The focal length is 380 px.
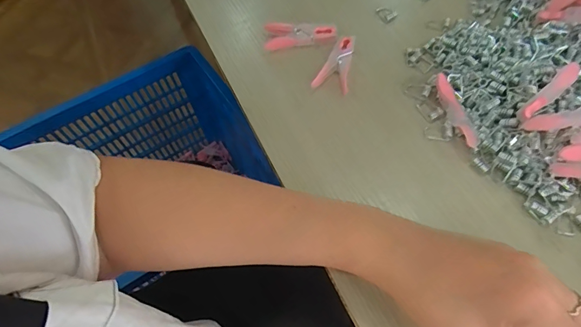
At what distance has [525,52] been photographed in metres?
0.354

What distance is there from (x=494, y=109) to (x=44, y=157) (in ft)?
1.133

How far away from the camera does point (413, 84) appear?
36.2 cm

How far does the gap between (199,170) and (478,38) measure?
11.81 inches

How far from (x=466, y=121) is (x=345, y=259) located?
0.172 meters

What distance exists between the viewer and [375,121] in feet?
1.130

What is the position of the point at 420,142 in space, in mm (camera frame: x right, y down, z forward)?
(115, -18, 333)

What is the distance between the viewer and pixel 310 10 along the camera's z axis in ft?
1.501

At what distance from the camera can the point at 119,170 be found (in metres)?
0.261

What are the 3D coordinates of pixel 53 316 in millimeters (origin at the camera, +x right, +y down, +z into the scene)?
(-102, 66, 161)

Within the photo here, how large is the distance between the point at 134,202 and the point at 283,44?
236 millimetres

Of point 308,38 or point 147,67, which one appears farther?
point 147,67

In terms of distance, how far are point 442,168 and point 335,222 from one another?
0.438 feet

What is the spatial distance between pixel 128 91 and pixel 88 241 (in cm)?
74.6

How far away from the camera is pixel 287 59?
15.46 inches

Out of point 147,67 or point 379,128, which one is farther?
point 147,67

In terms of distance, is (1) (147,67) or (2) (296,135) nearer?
(2) (296,135)

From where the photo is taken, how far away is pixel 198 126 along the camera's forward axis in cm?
112.8

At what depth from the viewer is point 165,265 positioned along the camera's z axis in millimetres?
273

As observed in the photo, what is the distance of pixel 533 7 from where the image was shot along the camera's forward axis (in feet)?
1.250

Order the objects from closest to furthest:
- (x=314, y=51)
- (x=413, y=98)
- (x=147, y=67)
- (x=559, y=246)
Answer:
(x=559, y=246)
(x=413, y=98)
(x=314, y=51)
(x=147, y=67)

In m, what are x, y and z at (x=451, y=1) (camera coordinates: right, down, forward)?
(0.181, -0.181, 0.422)

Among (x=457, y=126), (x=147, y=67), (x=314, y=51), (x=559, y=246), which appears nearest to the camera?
(x=559, y=246)
